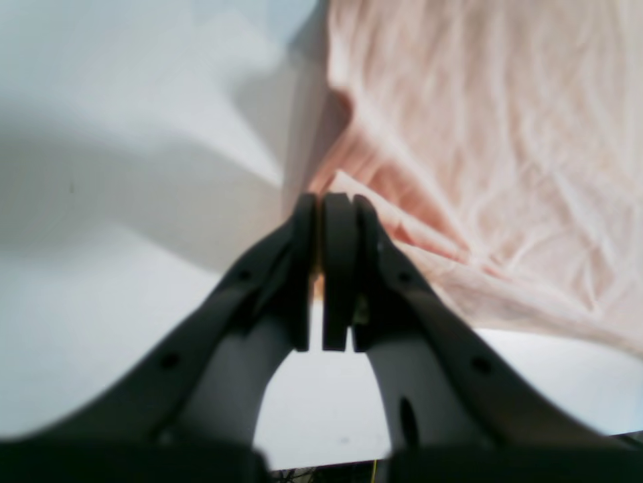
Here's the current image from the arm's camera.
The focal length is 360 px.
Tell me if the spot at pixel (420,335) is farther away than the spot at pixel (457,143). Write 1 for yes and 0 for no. 0
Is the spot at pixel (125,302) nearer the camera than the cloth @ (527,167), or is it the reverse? the spot at pixel (125,302)
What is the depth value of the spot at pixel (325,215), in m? around 0.100 m
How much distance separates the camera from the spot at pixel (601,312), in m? around 0.261 m
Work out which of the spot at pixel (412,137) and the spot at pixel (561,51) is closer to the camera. the spot at pixel (412,137)
